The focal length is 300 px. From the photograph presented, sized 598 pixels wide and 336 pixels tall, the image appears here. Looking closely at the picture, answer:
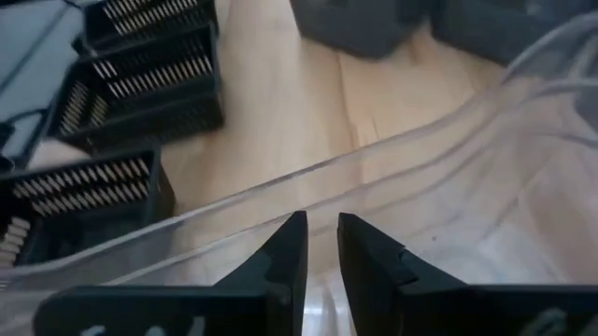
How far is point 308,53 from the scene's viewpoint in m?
0.341

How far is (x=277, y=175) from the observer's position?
25.3 centimetres

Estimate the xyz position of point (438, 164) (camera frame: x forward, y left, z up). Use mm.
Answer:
(236, -110, 4)

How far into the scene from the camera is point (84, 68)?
1.032ft

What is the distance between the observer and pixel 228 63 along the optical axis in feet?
1.162

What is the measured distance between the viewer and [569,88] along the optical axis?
0.257 metres

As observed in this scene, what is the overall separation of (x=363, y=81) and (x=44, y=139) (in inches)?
11.40

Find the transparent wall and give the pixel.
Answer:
(392, 177)

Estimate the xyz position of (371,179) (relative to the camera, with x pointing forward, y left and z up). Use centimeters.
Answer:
(23.7, -5.7, -0.8)

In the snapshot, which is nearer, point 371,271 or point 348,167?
point 371,271

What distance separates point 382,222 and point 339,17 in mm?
206

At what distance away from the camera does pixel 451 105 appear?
0.878ft

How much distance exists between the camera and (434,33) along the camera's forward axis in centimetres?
31.5

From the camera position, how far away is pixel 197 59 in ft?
1.082

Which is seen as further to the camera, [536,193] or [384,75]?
[384,75]

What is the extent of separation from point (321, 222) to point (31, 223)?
25.6 centimetres

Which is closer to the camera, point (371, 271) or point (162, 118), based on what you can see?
point (371, 271)

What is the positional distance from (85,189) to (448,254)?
28.6 centimetres
